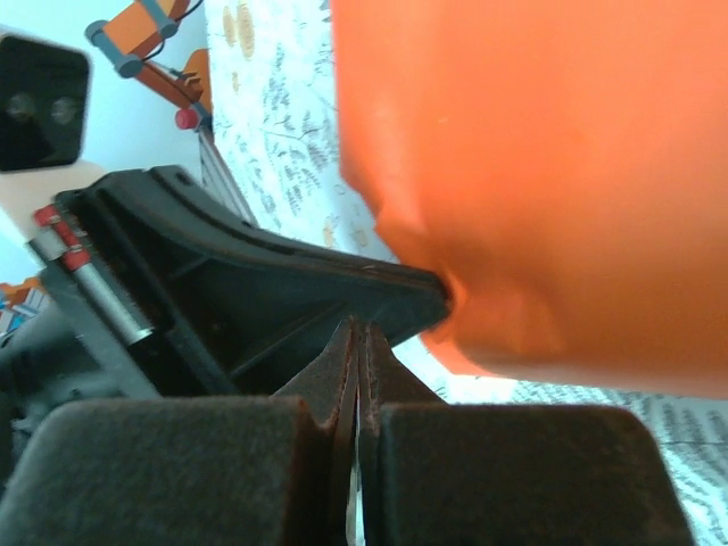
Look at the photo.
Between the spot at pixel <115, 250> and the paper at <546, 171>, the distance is 0.131 m.
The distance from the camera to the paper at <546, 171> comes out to 0.115 m.
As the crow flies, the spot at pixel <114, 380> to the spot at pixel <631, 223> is 0.156 m.
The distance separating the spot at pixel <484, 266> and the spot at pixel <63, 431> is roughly 0.124 m.
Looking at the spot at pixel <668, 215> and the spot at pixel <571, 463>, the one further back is the spot at pixel <668, 215>.
